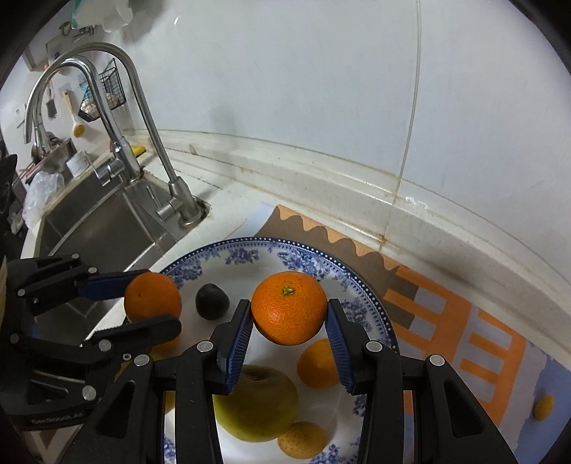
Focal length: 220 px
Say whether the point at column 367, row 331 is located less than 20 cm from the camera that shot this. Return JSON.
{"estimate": true}
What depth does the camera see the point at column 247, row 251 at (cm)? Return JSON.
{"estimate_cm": 19.1}
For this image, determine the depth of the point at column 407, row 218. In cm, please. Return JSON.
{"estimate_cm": 16.8}
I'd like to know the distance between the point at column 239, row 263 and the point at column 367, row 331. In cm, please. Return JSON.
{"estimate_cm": 11.7}
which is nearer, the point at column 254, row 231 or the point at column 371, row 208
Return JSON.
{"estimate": "point at column 371, row 208"}
